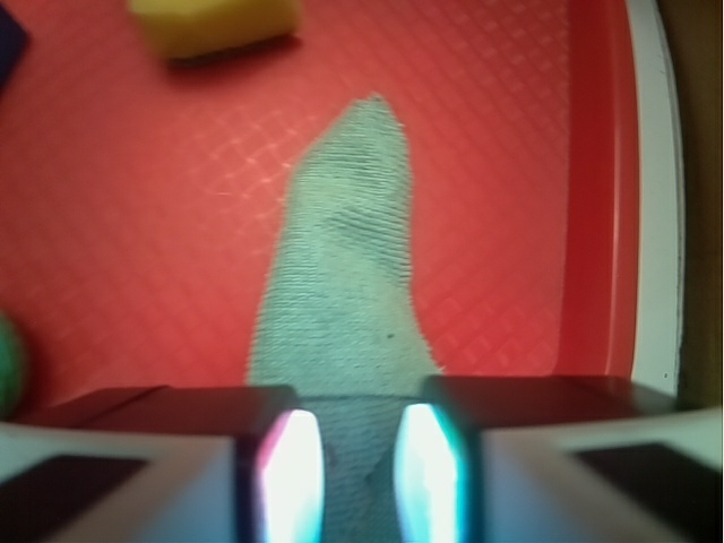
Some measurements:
Question: How far is the point at (503, 238) from where the picture was taken, in mm?
Answer: Depth: 133 mm.

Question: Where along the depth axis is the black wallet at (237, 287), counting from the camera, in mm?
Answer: I can't see the black wallet here.

Question: Locate the tray and estimate the distance from the camera (mm).
Answer: (136, 226), 121 mm

